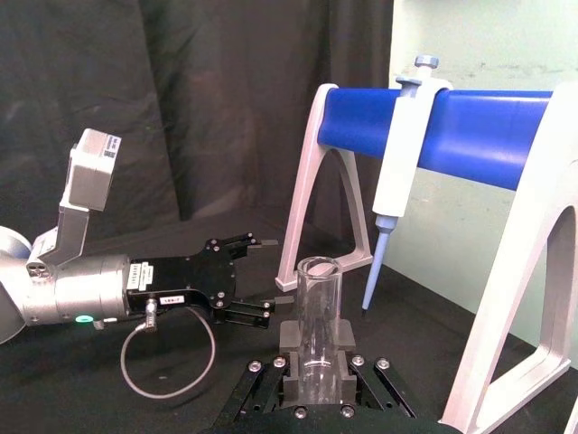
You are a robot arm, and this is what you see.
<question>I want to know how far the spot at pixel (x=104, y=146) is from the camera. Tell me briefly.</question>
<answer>The spot at pixel (x=104, y=146) sits about 0.236 m away.</answer>
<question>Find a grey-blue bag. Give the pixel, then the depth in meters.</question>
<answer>The camera can't see the grey-blue bag from here.</answer>
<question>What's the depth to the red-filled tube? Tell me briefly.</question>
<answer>I can't tell, because I don't see any red-filled tube.</answer>
